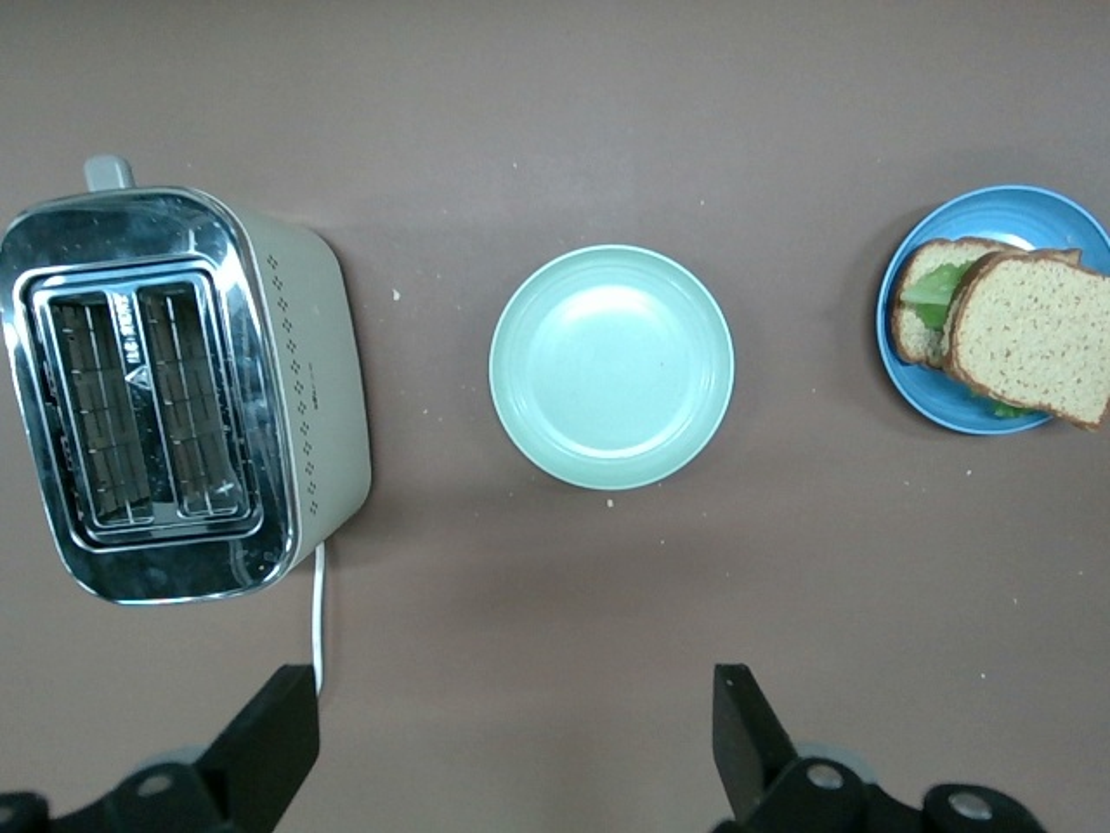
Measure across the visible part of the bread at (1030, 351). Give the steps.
Actual size ≈ 11.0 cm
Edge pixels: (1014, 405), (1059, 261)
Size in the image = √((1059 - 1014)² + (405 - 261)²) = 151 px
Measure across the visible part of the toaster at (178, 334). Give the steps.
Actual size ≈ 24.3 cm
Edge pixels: (147, 187), (235, 594)
Size in the image = √((235 - 147)² + (594 - 187)²) = 416 px
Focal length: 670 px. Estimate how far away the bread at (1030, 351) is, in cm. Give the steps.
Distance = focal length × actual size / size in the image = 670 × 11.0 / 151 = 48.8 cm
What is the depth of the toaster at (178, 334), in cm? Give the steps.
Distance = focal length × actual size / size in the image = 670 × 24.3 / 416 = 39.1 cm
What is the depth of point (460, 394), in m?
0.575
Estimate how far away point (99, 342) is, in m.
0.403
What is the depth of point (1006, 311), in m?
0.497
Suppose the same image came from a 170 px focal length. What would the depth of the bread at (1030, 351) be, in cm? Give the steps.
Distance = focal length × actual size / size in the image = 170 × 11.0 / 151 = 12.4 cm
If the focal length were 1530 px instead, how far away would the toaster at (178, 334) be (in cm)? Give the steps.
Distance = focal length × actual size / size in the image = 1530 × 24.3 / 416 = 89.4 cm
